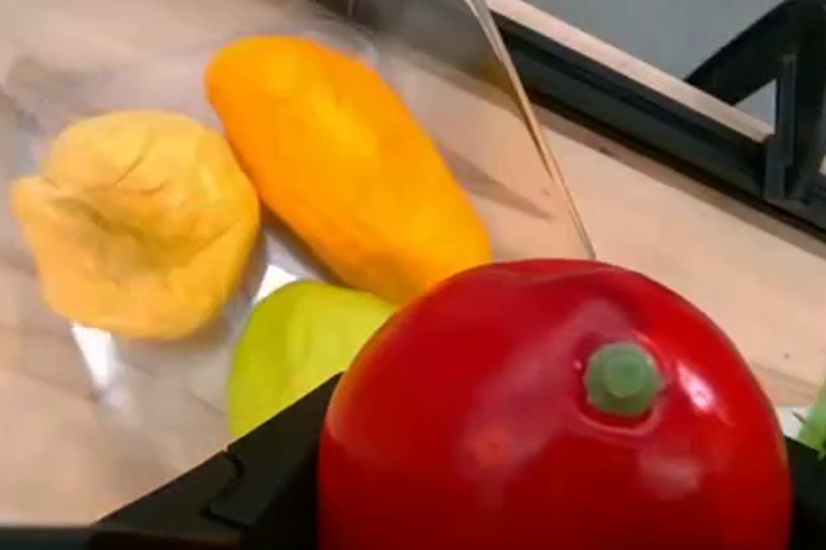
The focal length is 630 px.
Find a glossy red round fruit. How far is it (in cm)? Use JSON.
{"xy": [560, 453], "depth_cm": 6.0}
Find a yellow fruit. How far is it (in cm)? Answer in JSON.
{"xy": [139, 221], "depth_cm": 18.7}
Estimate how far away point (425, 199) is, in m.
0.208
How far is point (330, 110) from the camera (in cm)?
20.2
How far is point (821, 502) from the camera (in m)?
0.063
